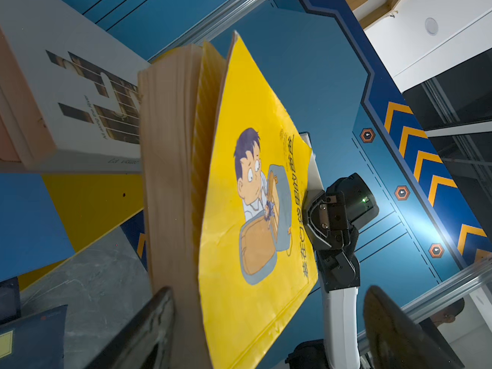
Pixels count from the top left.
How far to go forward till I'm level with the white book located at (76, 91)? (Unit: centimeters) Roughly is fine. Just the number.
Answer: 14
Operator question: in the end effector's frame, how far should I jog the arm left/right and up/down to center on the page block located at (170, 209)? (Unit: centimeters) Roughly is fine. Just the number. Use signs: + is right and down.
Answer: (-4, -3)
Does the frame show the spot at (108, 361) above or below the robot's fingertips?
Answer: below
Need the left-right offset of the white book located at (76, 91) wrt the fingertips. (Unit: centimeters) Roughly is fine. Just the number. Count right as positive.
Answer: -15
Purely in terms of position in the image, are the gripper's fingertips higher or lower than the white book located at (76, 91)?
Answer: lower
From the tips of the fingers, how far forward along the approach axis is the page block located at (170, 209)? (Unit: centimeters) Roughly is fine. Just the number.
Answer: 2
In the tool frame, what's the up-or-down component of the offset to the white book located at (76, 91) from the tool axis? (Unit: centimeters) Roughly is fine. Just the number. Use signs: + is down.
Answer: -4
